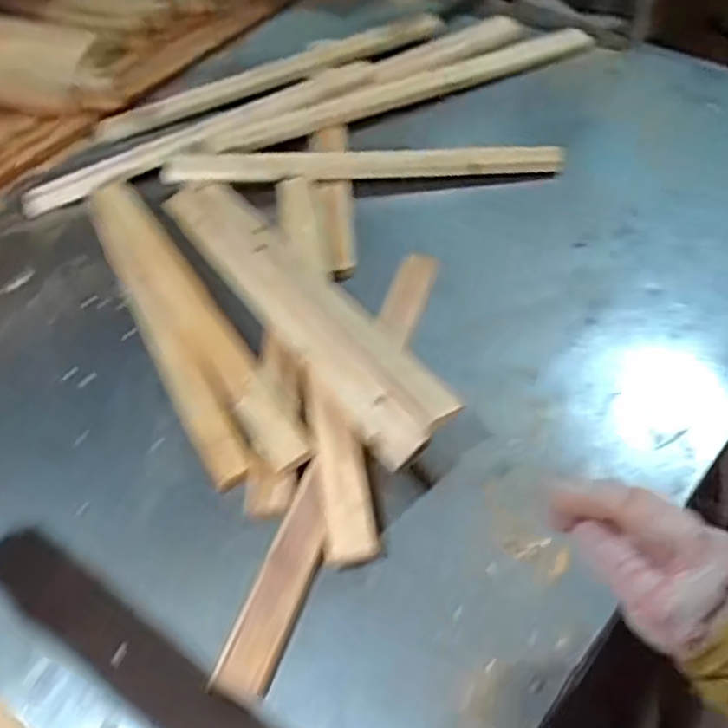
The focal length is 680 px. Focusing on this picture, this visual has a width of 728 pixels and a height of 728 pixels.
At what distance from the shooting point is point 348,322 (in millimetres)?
658

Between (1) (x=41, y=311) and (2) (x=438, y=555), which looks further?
(1) (x=41, y=311)

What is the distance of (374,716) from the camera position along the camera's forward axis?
1.706 ft

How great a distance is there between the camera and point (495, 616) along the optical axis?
1.811 feet

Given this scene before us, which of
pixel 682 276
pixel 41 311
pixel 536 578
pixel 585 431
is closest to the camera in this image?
pixel 536 578

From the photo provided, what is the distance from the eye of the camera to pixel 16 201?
95.0 centimetres

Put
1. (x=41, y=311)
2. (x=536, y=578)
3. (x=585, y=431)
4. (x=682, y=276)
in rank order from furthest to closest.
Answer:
(x=41, y=311)
(x=682, y=276)
(x=585, y=431)
(x=536, y=578)

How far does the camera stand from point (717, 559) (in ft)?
1.272

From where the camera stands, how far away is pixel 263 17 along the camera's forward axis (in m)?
1.144

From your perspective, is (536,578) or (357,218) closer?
(536,578)

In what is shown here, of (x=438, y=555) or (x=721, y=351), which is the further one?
(x=721, y=351)

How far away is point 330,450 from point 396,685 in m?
0.201

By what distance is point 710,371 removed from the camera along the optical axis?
65.9 cm

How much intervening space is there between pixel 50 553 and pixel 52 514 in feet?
0.347

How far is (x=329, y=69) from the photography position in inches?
43.86

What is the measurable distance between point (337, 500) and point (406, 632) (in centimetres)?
12.2

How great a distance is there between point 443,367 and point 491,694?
11.44 inches

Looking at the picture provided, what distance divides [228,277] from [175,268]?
0.216 feet

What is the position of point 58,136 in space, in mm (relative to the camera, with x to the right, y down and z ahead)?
(-448, -334, 995)

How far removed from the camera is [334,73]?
1.117 meters

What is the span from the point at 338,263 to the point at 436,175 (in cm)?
20.3

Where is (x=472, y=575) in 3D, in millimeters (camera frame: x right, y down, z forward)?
(92, 179, 574)

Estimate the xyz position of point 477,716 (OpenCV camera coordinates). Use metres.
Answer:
(0.086, 0.268, 0.515)
